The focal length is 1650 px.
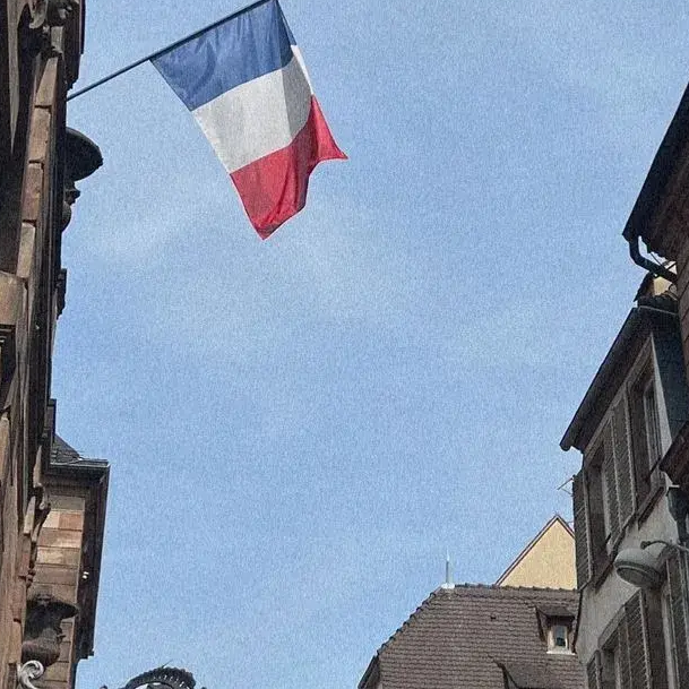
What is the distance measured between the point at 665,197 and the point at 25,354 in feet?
34.0

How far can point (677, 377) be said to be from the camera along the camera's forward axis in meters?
22.6

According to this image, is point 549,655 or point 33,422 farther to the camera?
point 549,655

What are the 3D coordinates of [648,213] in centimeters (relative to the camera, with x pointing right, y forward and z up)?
(412, 2214, 177)

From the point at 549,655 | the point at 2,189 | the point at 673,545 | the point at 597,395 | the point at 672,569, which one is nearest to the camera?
the point at 2,189

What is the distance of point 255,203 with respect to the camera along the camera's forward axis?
13805 millimetres

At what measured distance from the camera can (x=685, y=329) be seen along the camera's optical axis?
2106cm

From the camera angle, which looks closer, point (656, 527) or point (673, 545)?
point (673, 545)

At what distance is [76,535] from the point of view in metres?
24.2

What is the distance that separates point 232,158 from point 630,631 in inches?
457

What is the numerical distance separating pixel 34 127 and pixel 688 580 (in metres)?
10.1

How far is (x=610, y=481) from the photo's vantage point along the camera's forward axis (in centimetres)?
2530

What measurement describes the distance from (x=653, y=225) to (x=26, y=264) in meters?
11.5

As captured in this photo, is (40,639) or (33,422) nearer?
(33,422)

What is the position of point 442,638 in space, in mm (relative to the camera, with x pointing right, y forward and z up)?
(2656, 44398, -7927)

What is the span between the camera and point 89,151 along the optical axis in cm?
1928

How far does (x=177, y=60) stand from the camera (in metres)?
14.5

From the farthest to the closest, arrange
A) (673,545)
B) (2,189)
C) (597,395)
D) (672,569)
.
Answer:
(597,395) > (672,569) > (673,545) > (2,189)

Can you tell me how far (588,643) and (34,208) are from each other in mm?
14972

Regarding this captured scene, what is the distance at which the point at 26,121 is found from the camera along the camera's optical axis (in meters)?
12.3

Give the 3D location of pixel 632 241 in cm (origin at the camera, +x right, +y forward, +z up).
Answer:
(397, 2255, 142)

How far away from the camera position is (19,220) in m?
12.6

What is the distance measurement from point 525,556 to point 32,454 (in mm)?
36981
